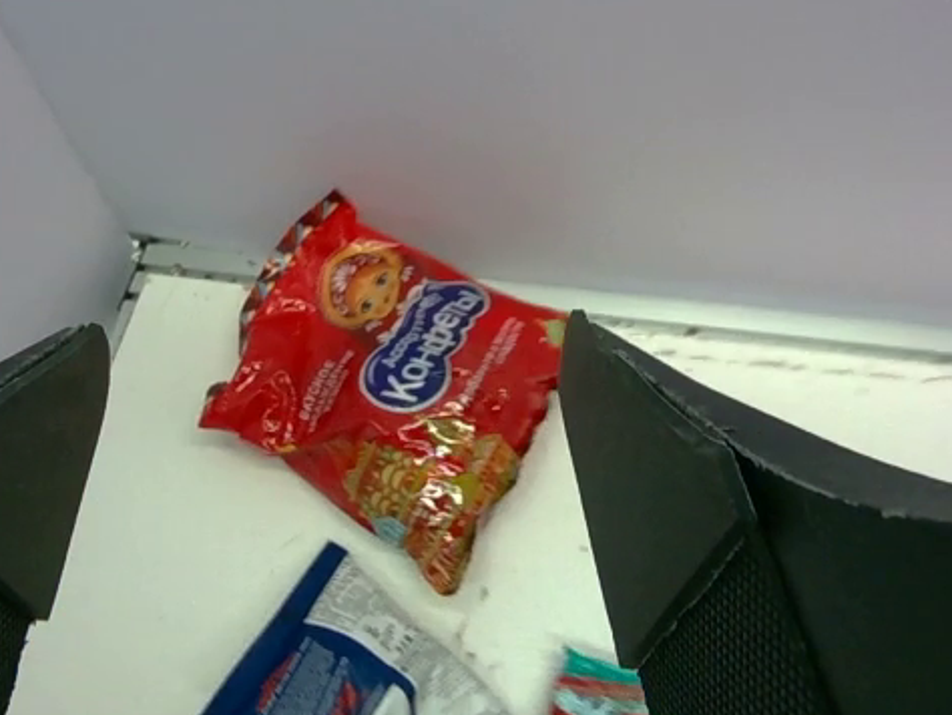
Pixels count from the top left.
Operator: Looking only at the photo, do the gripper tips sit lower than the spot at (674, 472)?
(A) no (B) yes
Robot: (A)
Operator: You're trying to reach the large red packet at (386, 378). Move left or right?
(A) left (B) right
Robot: (B)
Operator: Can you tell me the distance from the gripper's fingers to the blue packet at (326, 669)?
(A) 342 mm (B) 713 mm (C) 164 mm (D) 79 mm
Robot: (A)
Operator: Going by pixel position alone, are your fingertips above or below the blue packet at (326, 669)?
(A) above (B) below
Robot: (A)
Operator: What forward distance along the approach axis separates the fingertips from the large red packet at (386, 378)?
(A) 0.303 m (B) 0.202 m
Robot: (B)
